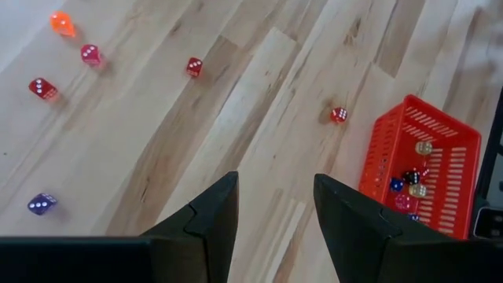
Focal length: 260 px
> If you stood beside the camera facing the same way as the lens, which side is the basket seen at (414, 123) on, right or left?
Right.
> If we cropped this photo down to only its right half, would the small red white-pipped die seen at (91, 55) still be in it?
No.
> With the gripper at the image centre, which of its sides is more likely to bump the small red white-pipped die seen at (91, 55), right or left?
Left.
